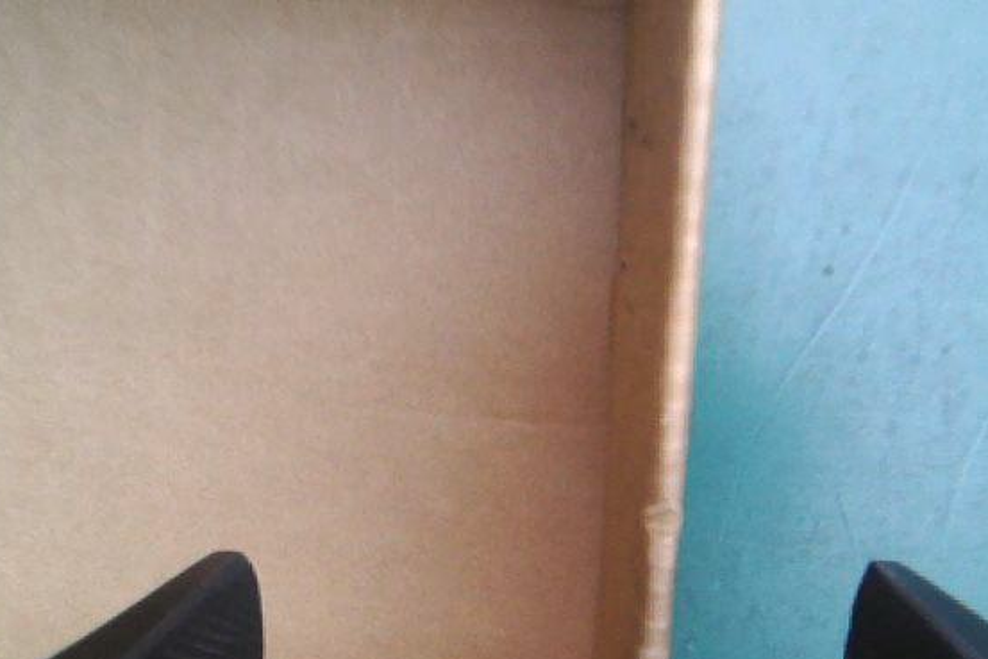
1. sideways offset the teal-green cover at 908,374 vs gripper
right: 79 millimeters
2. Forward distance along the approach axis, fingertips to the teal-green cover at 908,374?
83 millimeters
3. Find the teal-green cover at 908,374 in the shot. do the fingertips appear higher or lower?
lower
